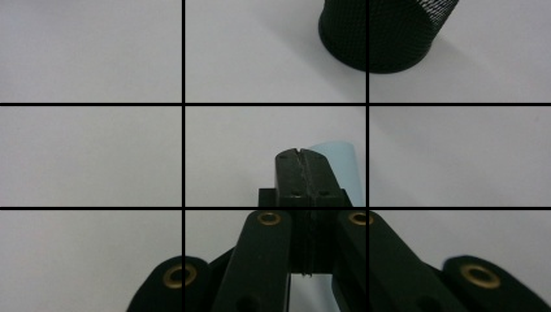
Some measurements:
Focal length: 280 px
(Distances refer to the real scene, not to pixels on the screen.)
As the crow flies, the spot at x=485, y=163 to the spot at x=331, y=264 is 14.4cm.
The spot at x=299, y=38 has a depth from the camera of 20.9cm.
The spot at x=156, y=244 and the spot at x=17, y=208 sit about 8.6cm from each other.
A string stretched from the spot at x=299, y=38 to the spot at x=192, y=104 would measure 9.3cm.
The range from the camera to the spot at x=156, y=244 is 15.2cm.
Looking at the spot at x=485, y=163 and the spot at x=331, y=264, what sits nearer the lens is the spot at x=331, y=264.
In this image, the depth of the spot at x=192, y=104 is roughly 18.8cm.
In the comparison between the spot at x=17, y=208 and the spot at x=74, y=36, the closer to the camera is the spot at x=17, y=208.
